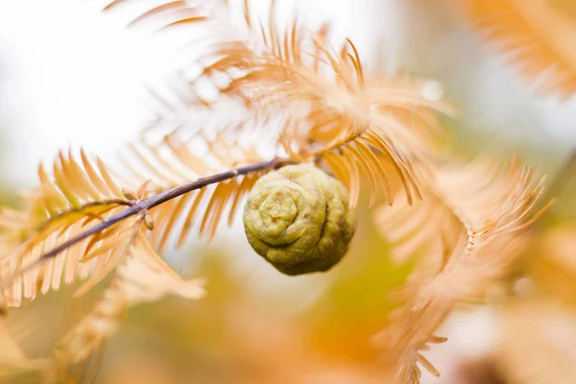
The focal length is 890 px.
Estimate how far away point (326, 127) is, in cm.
18.3
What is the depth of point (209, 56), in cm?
17.5
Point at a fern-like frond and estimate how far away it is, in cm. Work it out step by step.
Location: (455, 248)
Edges: (392, 357), (515, 161)
Size in the image = sqrt((515 - 392)^2 + (357 - 161)^2) = 231 px
Actual size: about 3.9 cm
Depth = focal length * actual size / size in the image = 890 * 3.9 / 231 = 15.0 cm
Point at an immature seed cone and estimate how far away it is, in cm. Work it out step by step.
Location: (300, 220)
Edges: (253, 186), (345, 252)
Size in the image = sqrt((345 - 253)^2 + (252 - 186)^2) = 113 px
Actual size: about 2.0 cm
Depth = focal length * actual size / size in the image = 890 * 2.0 / 113 = 15.8 cm
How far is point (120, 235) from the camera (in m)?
0.15
